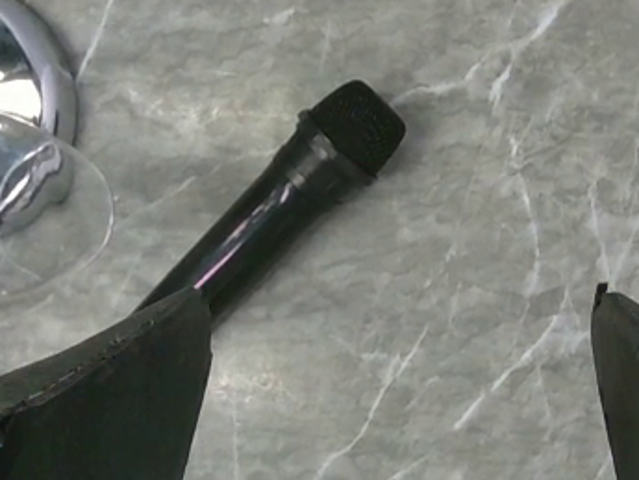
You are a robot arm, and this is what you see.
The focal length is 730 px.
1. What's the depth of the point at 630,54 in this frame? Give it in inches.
14.1 in
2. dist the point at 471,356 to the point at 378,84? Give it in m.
0.154 m
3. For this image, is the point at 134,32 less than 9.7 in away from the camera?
nope
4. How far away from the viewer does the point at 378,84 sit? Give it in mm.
388 mm
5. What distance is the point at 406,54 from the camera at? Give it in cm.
38.3 cm
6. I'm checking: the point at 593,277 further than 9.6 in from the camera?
yep
